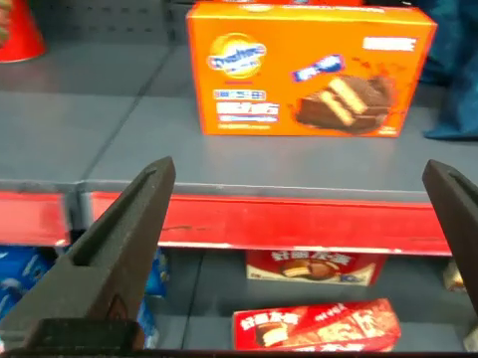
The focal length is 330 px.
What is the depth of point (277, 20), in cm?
22.0
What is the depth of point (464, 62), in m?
0.336
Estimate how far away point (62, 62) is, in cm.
38.8
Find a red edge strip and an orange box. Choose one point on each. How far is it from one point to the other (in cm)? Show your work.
Red edge strip: at (8, 218), depth ≈ 23.9 cm
Orange box: at (307, 70), depth ≈ 24.4 cm
Offset in the image plane ≈ 24.8 cm
Depth offset = 24.4 − 23.9 = 0.5 cm
Total distance = √(offset in the image plane² + depth offset²) = √(24.8² + 0.5²) = 24.8 cm
